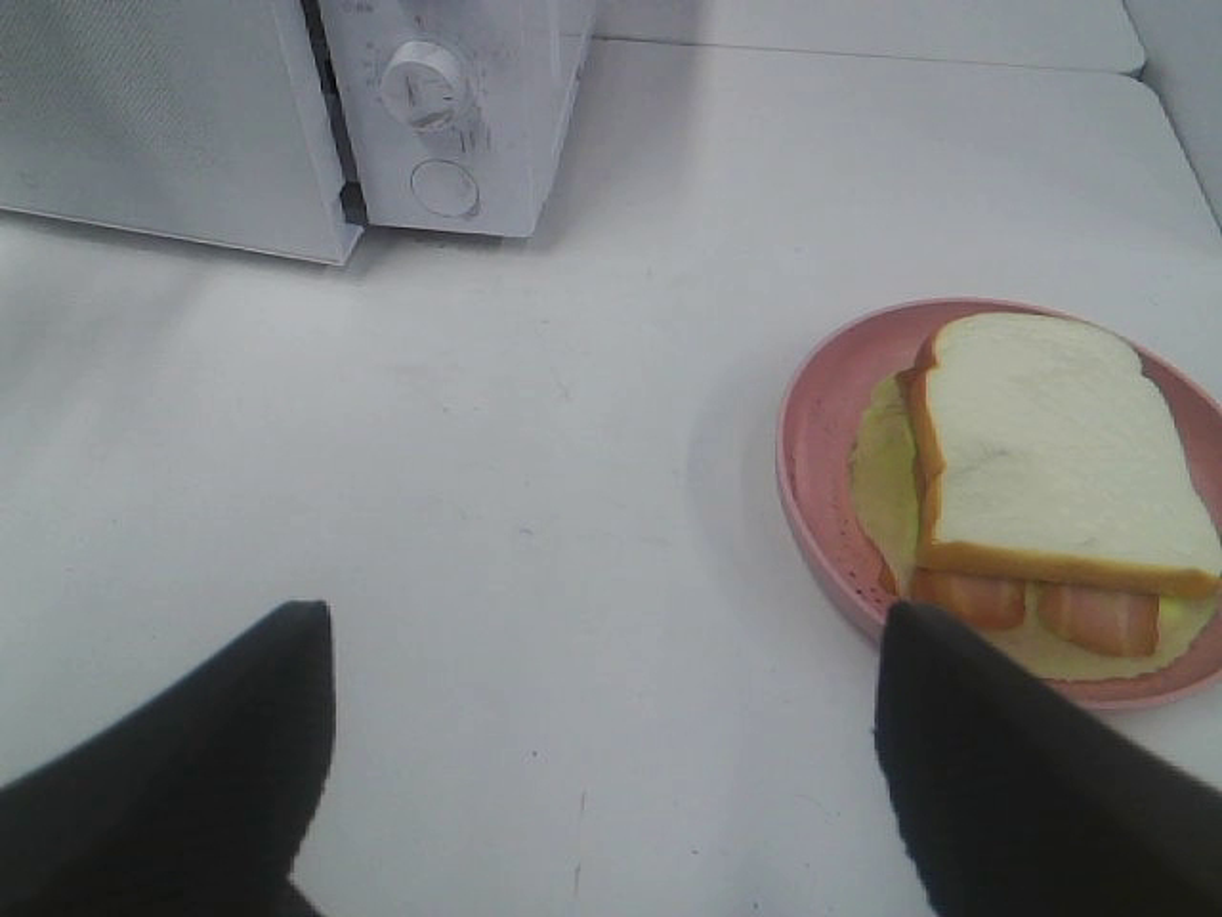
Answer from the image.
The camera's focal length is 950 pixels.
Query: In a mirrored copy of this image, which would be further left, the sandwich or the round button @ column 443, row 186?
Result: the sandwich
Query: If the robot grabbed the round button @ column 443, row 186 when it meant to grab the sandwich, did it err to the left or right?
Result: left
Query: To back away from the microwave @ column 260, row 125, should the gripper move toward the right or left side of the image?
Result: right
